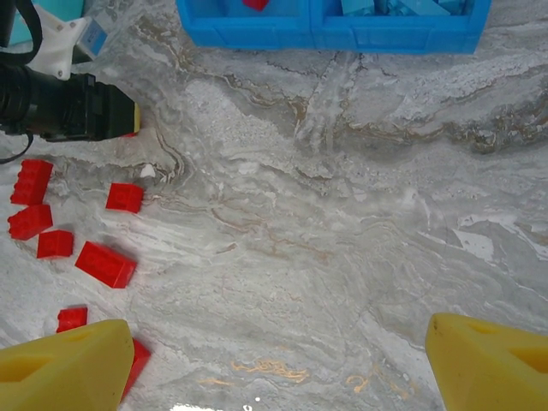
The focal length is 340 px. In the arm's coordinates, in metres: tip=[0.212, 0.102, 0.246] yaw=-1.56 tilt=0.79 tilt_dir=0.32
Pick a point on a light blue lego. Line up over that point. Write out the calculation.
Light blue lego: pixel (356, 12)
Spot straight below the gripper: (353, 315)
Gap right in the image ≈ 0.034 m
Gap up in the image ≈ 0.301 m
Image right, in the arm's axes = (cos(yaw), sin(yaw)) = (cos(-1.56), sin(-1.56)) = (0.011, -1.000)
Image up, in the arm's axes = (-sin(yaw), cos(yaw)) = (1.000, 0.011)
Move = gap right * image right + gap up * image up = 0.034 * (0.011, -1.000) + 0.301 * (1.000, 0.011) = (0.301, -0.031) m
Goal = tip + move = (0.212, 0.102) + (0.301, -0.031) = (0.513, 0.071) m
Length of the move = sqrt(0.301^2 + (-0.031)^2) = 0.303 m
Lined up to begin with (within 0.02 m)? 0.303 >= 0.02, so no
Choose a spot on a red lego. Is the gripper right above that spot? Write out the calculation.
Red lego: pixel (111, 267)
Spot straight below the gripper: (353, 315)
Gap right in the image ≈ -0.253 m
Gap up in the image ≈ 0.054 m
Image right, in the arm's axes = (cos(yaw), sin(yaw)) = (cos(-1.56), sin(-1.56)) = (0.011, -1.000)
Image up, in the arm's axes = (-sin(yaw), cos(yaw)) = (1.000, 0.011)
Move = gap right * image right + gap up * image up = -0.253 * (0.011, -1.000) + 0.054 * (1.000, 0.011) = (0.051, 0.254) m
Goal = tip + move = (0.212, 0.102) + (0.051, 0.254) = (0.263, 0.356) m
Length of the move = sqrt(0.051^2 + 0.254^2) = 0.259 m
Lined up (within 0.02 m)? 0.259 >= 0.02, so no
